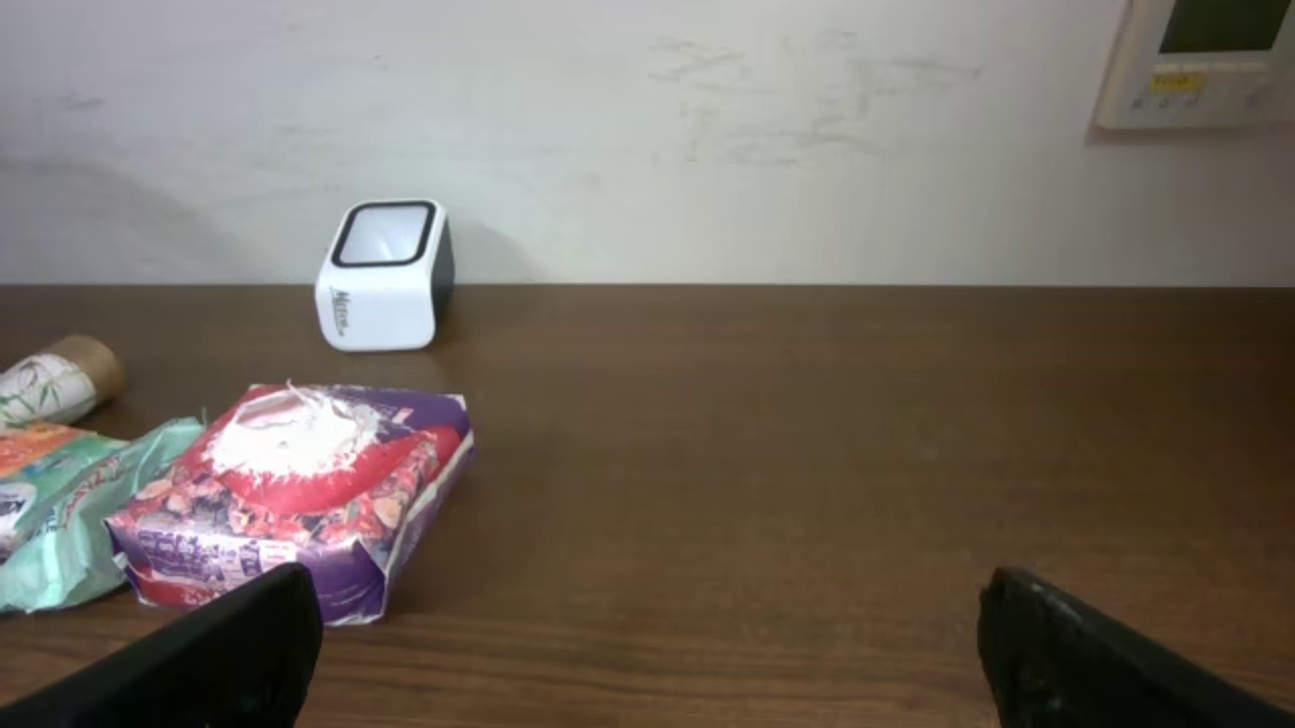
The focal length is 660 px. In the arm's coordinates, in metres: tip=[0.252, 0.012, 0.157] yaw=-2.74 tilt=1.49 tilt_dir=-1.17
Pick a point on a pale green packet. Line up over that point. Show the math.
Pale green packet: at (61, 569)
Going straight down, the gripper lands: below the picture
Gap right in the picture ≈ -0.257 m
Gap up in the picture ≈ 0.134 m
Picture right, in the arm's axes = (cos(yaw), sin(yaw)) = (cos(-2.74), sin(-2.74)) = (-0.920, -0.391)
Picture up, in the arm's axes = (-sin(yaw), cos(yaw)) = (0.391, -0.920)
Move = gap right × picture right + gap up × picture up = -0.257 × (-0.920, -0.391) + 0.134 × (0.391, -0.920) = (0.289, -0.023) m
New position = tip + move = (0.252, 0.012) + (0.289, -0.023) = (0.541, -0.011) m
Length of the move = √(0.289² + (-0.023)²) = 0.290 m
Lined up to begin with (within 0.02 m)? 0.290 ≥ 0.02, so no
